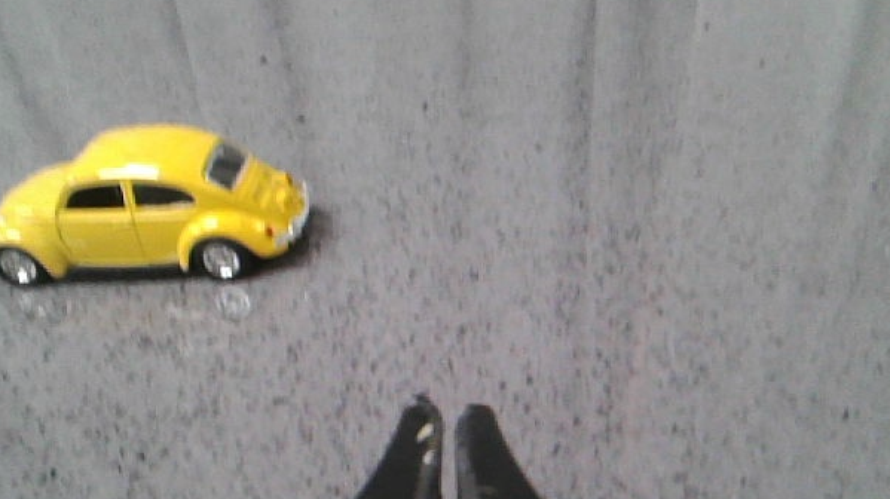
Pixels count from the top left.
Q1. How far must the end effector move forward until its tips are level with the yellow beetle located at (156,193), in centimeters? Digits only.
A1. 12.8

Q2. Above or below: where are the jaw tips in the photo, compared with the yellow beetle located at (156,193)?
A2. below

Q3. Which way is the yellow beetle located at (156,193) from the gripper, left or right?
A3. left

